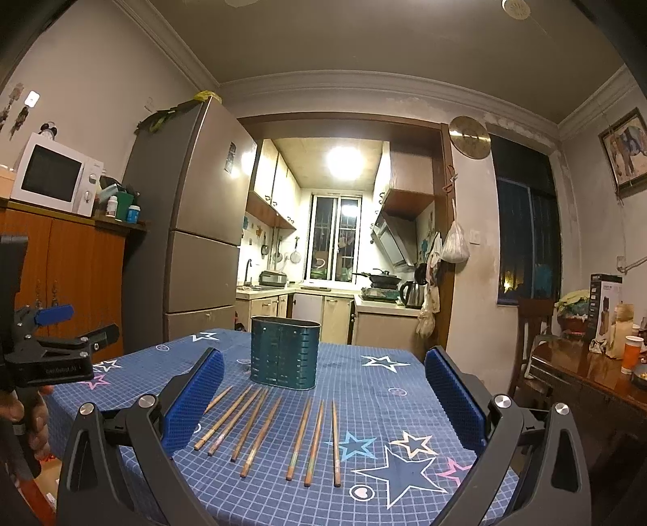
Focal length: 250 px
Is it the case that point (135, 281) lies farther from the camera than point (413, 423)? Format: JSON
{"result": true}
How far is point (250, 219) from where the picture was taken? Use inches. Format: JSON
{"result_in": 115.8}
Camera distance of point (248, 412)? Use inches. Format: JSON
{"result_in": 14.3}
